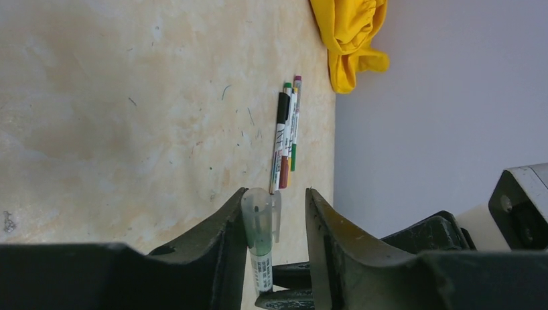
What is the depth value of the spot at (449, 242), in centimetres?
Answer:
16.5 cm.
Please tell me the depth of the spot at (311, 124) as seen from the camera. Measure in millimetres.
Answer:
518 mm.
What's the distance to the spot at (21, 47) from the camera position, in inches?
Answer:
5.3 in.
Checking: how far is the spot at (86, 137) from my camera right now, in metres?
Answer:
0.164 m.
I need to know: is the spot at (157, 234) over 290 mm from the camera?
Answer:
No.
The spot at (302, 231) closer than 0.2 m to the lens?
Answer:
No.
